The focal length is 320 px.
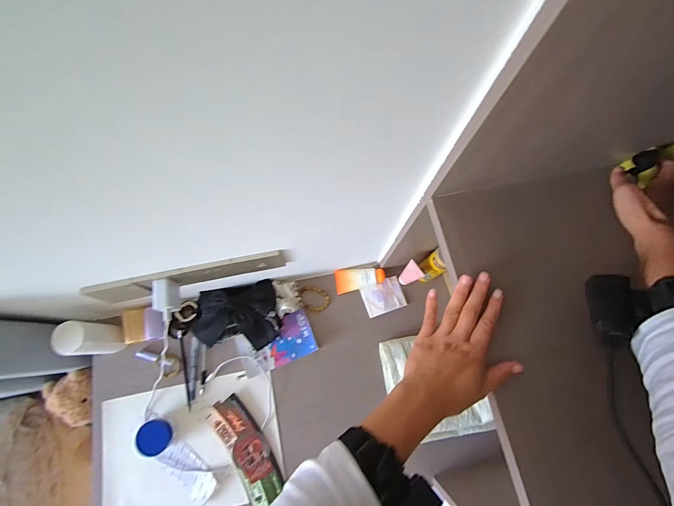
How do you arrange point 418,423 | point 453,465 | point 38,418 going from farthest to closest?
point 38,418 → point 453,465 → point 418,423

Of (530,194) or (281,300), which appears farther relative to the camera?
(281,300)

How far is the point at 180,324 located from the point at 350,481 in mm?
593

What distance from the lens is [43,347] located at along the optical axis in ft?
2.125

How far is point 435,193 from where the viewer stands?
1.326 ft

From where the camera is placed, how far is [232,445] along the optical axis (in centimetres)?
66.7

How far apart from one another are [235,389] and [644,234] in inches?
28.76

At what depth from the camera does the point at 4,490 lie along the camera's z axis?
693 millimetres

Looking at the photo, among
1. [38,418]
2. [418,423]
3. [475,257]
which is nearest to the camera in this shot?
[418,423]

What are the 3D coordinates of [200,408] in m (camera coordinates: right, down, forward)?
(-0.296, 0.337, 0.692)

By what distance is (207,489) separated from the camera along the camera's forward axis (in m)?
0.639

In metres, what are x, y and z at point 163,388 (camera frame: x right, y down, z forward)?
(-0.373, 0.291, 0.689)

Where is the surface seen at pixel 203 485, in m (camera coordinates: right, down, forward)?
(-0.269, 0.468, 0.645)

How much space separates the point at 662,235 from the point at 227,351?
741 mm

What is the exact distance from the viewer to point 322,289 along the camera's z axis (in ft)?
2.540

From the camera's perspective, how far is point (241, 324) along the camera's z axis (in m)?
0.705

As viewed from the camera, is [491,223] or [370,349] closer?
[491,223]

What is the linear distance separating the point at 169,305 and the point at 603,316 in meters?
0.613

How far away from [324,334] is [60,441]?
77.7cm

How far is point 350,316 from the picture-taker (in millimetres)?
759

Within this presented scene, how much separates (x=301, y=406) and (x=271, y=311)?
0.221 m

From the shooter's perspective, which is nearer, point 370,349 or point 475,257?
point 475,257

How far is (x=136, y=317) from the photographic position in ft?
2.280
